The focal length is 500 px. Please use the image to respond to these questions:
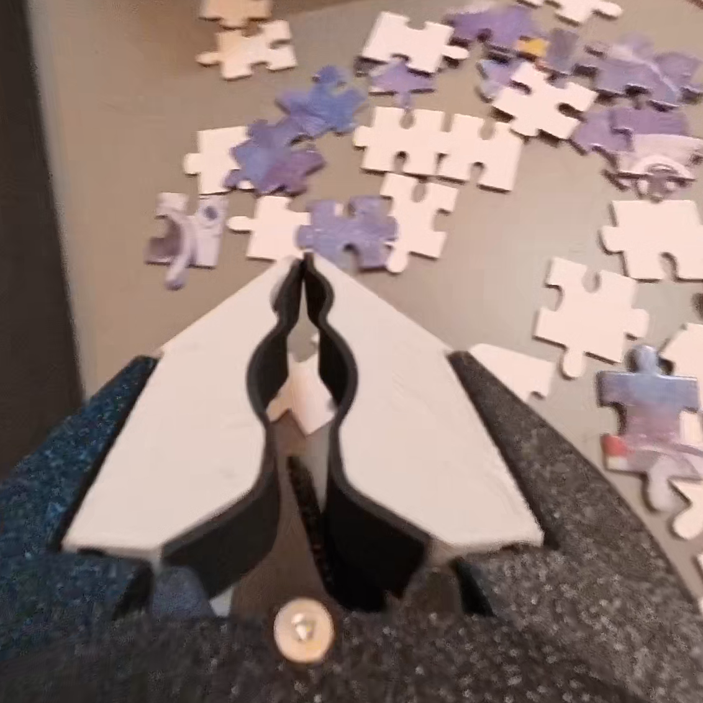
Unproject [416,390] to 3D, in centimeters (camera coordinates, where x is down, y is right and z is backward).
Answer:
(0.6, 1.1, -8.9)

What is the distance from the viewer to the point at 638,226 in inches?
7.33

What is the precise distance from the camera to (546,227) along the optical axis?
18.8cm

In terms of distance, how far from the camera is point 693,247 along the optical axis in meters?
0.184

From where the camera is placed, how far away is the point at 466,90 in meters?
0.206

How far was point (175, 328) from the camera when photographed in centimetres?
17.7

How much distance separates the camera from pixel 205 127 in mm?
202

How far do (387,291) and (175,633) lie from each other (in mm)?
142

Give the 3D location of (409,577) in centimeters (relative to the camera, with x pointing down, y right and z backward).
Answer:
(3.1, 0.7, -7.2)

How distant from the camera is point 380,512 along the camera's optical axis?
0.230 ft

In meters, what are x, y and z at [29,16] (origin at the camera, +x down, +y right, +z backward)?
(-0.165, -0.160, -0.221)

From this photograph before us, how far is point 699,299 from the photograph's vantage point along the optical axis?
180 millimetres

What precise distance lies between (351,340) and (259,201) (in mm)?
116

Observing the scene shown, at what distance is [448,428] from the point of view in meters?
0.083
